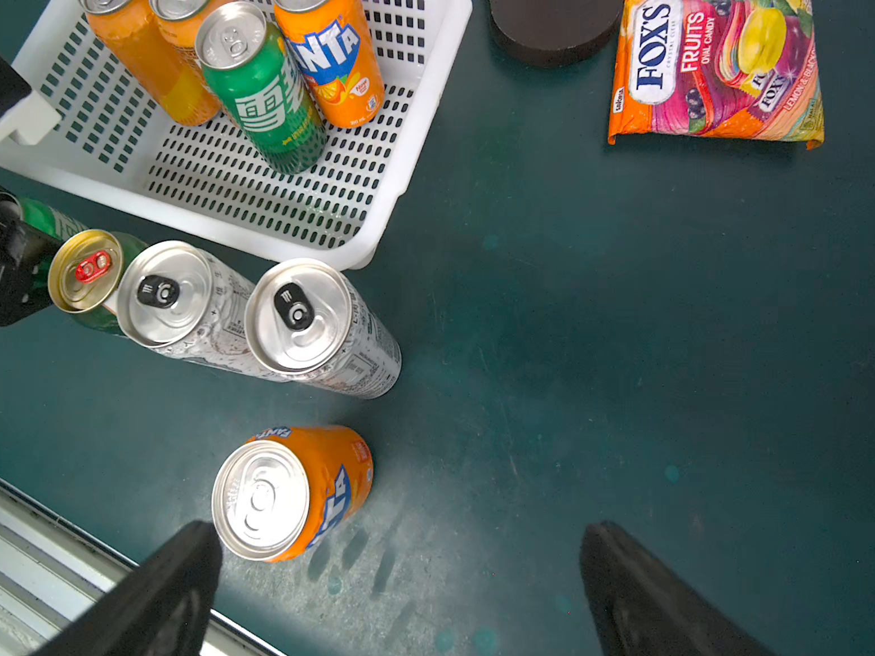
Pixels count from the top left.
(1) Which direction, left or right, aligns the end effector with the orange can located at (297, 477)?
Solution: Hmm, left.
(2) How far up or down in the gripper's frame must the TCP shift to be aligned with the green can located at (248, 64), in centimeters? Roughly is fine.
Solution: The gripper's vertical error to the green can located at (248, 64), expressed in its own frame, is 13 centimeters up.
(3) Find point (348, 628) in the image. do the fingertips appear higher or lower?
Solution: The fingertips are higher in the image.
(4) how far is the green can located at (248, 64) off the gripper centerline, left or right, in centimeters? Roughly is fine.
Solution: It's 10 centimeters left.
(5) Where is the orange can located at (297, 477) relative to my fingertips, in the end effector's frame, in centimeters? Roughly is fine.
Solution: You'd move 5 centimeters left, 6 centimeters down and 8 centimeters forward.
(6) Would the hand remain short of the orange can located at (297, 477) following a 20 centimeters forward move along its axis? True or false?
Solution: false
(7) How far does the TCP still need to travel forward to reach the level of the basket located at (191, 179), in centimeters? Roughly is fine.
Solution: The basket located at (191, 179) is 35 centimeters ahead.
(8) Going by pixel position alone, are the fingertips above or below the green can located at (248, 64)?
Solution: In the picture, the fingertips are below the green can located at (248, 64).
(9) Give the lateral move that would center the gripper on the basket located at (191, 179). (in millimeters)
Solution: 212 millimeters left, approximately.
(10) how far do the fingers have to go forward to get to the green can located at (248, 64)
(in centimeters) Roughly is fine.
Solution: 25 centimeters along the approach axis.
